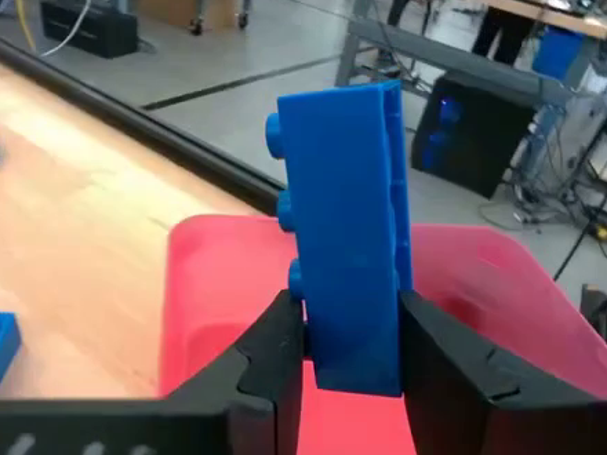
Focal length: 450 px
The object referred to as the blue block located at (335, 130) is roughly 2.4 inches long.
